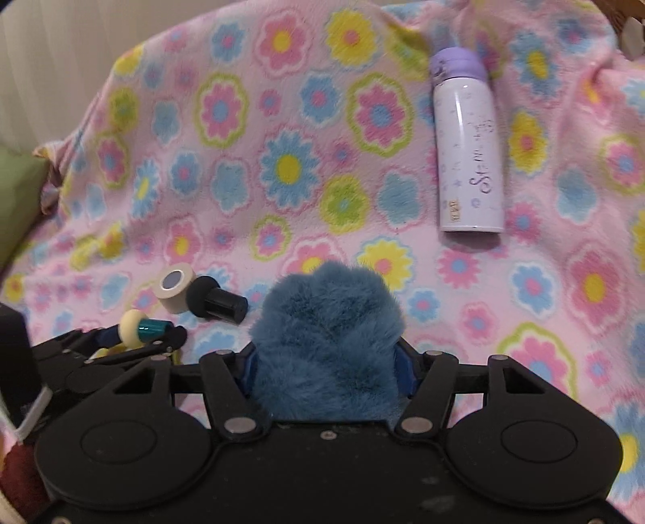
Tell me if pixel (461, 391) is beyond 50 millimetres from the camera. Yes
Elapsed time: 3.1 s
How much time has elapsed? The elapsed time is 3.1 s.
Which is at a greater distance from the camera, the fluff seen at (327, 335) or pixel (462, 181)? Pixel (462, 181)
How far are pixel (541, 328) and the fluff seen at (327, 335) from each other? Around 171 millimetres
Please report how much more distance separates the camera from pixel (200, 302) than from pixel (291, 343). Around 118 millimetres
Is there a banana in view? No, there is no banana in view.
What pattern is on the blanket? It has a pattern of colourful flowers.
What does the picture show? A black gripper is around a fluffy blue object on a pink flowery blanket, with a white and purple spray can and a few small items nearby.
